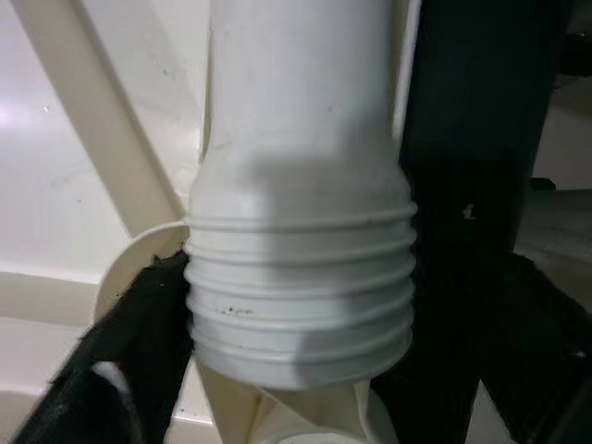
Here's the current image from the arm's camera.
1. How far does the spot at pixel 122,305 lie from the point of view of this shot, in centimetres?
approximately 7.4 centimetres
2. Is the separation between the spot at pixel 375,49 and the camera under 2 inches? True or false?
false
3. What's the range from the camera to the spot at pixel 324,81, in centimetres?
approximately 7.2 centimetres
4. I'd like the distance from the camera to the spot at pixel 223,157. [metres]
approximately 0.078 metres
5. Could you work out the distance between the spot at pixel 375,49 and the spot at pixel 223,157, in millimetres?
approximately 38 millimetres
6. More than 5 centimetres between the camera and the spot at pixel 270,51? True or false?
true
